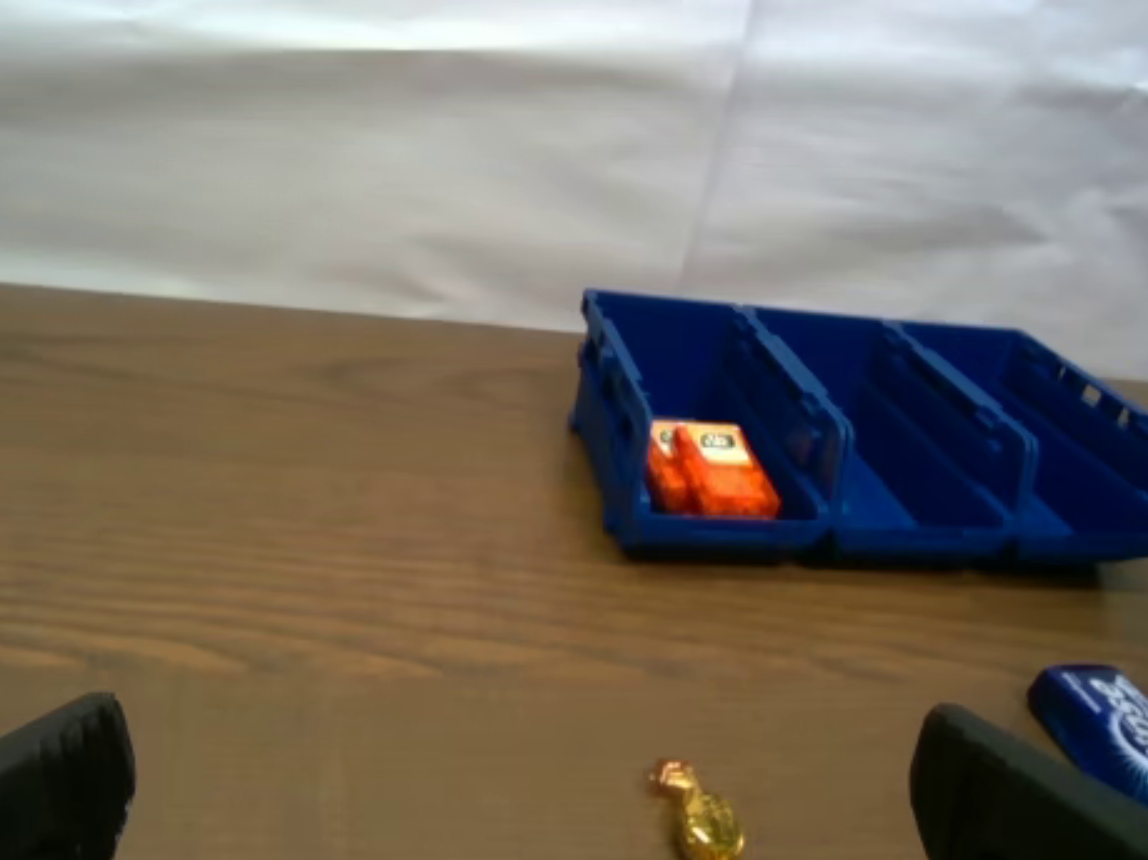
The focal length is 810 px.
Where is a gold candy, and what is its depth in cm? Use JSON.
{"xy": [709, 826], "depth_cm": 26.6}
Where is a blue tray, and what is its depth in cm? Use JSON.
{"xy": [949, 448], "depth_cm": 42.7}
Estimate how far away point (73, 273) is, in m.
0.554
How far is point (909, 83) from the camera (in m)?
0.526
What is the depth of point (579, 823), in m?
0.273
